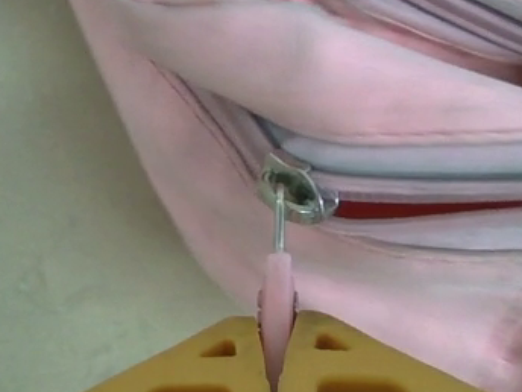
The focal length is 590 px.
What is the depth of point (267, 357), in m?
0.078
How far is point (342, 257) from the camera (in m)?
0.110
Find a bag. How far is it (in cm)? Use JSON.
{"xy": [434, 101], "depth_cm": 9.2}
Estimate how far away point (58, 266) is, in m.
0.172
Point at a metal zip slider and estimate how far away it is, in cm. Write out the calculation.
Position in the image: (287, 177)
Endpoints: (262, 167), (330, 216)
Apparent size = √((330 - 262)² + (216 - 167)²) = 84 px
Actual size ≈ 1.3 cm
Depth = focal length · actual size / apparent size = 590 · 1.3 / 84 = 9.1 cm
